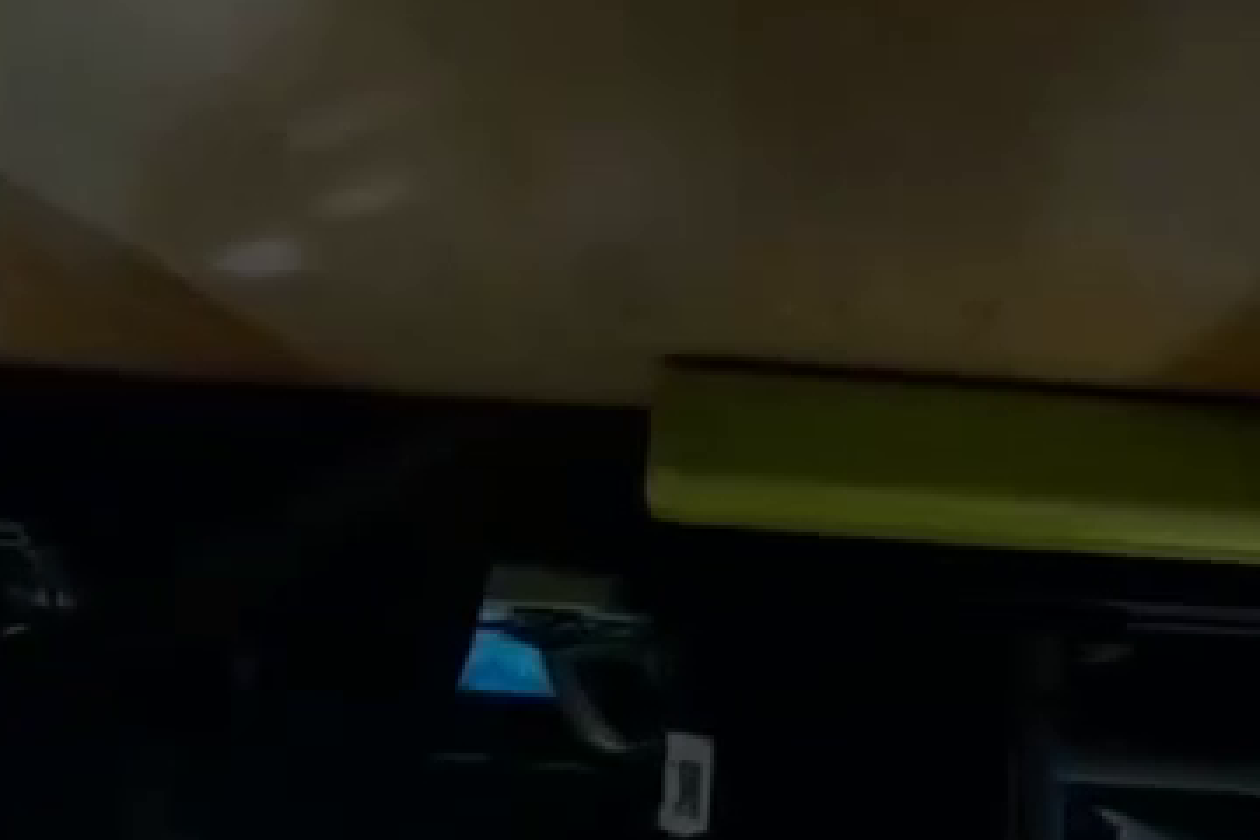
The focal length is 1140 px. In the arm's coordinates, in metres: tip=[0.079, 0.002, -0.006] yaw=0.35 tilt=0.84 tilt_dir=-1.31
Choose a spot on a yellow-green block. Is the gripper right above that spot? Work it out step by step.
Yellow-green block: at (978, 467)
Where the gripper would land: (902, 463)
Offset right in the picture ≈ 0.007 m
Offset up in the picture ≈ 0.001 m
Picture right, in the arm's axes = (cos(yaw), sin(yaw)) = (cos(0.35), sin(0.35)) = (0.939, 0.343)
Picture up, in the arm's axes = (-sin(yaw), cos(yaw)) = (-0.343, 0.939)
Move = offset right * picture right + offset up * picture up = 0.007 * (0.939, 0.343) + 0.001 * (-0.343, 0.939) = (0.006, 0.003) m
Target = tip + move = (0.079, 0.002) + (0.006, 0.003) = (0.085, 0.005) m
Distance to move = sqrt(0.006^2 + 0.003^2) = 0.007 m
Lined up (within 0.02 m)? 0.007 < 0.02, so yes
